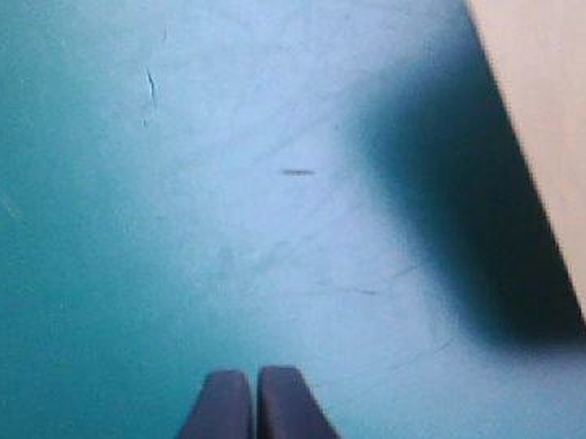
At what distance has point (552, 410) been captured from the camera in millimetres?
226

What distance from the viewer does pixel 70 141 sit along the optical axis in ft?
0.72

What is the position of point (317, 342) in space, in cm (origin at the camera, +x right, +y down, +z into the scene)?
(0.7, 3.4, 22.2)

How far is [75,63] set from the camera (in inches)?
8.79

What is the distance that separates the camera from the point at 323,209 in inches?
8.90

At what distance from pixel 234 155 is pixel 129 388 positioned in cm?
7.1

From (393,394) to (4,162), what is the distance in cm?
12.5

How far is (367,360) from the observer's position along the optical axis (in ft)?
0.73

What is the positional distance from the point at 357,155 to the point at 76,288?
8.7 centimetres

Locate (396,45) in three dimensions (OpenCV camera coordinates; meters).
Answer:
(0.030, -0.050, 0.234)

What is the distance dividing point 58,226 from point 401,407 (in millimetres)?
107

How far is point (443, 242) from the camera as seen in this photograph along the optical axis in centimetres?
22.9

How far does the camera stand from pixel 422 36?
23.5 centimetres

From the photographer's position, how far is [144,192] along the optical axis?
221 millimetres

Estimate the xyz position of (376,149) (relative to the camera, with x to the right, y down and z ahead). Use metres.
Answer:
(0.024, -0.020, 0.230)

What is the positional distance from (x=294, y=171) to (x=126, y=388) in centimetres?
7.6

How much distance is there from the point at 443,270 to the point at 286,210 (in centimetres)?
4.7

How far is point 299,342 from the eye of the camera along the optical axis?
221mm
